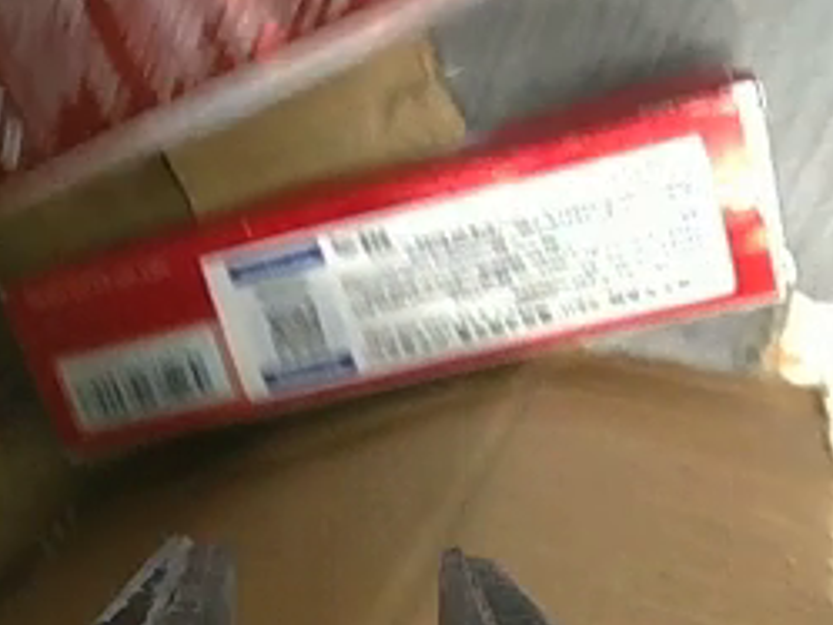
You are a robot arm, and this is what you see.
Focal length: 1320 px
Length of the red toothpaste carton located at <613, 215> (longest side)? (in centimeters) Round it. Don't use digits.
Nineteen centimetres
How wide is the red toothpaste carton located at <613, 215>, for grasping purposes? (in centimeters) Round it. Don't use digits.
Five centimetres
Where along the depth axis is the red toothpaste carton located at <613, 215>, counting from the camera? (in centimeters) Round it. Don't use digits.
Twenty-nine centimetres
